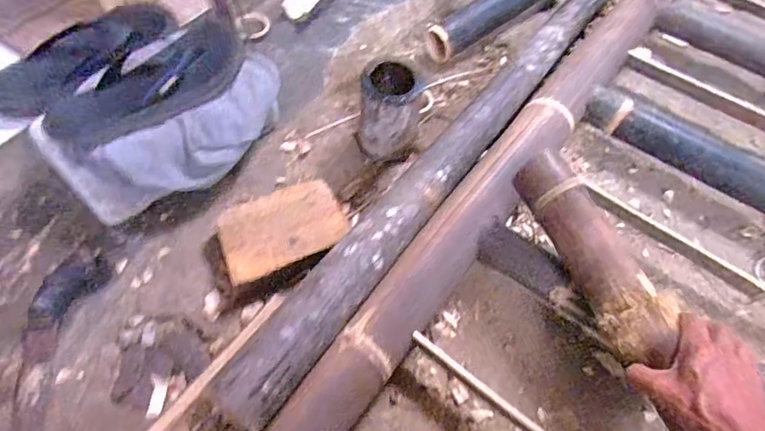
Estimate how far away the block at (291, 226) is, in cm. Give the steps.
Endpoints: (222, 255), (345, 209)
Actual span ≈ 18.0 cm
Apparent span = √((345 − 222)² + (255 − 209)²) = 131 px
Focal length ≈ 490 px
Depth = focal length × actual span ÷ apparent span = 490 × 18.0 ÷ 131 = 67.3 cm
